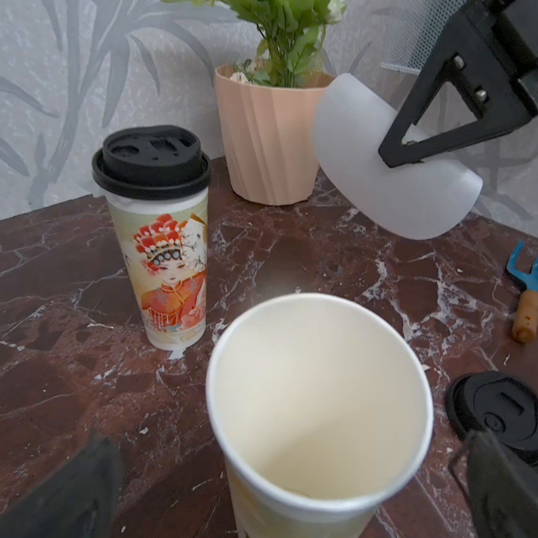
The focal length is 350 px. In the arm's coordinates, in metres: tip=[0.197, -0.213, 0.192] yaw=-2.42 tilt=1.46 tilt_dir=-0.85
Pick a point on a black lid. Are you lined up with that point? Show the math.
Black lid: pixel (151, 163)
Spot straight below the gripper: (285, 489)
Offset right in the image ≈ -0.099 m
Offset up in the image ≈ 0.190 m
Image right, in the arm's axes = (cos(yaw), sin(yaw)) = (cos(-2.42), sin(-2.42)) = (-0.751, -0.661)
Image up, in the arm's axes = (-sin(yaw), cos(yaw)) = (0.661, -0.751)
Move = offset right * image right + offset up * image up = -0.099 * (-0.751, -0.661) + 0.190 * (0.661, -0.751) = (0.200, -0.077) m
New position = tip + move = (0.197, -0.213) + (0.200, -0.077) = (0.397, -0.290) m
Length of the move = sqrt(0.200^2 + (-0.077)^2) = 0.214 m
Lined up (within 0.02 m)? 0.214 >= 0.02, so no
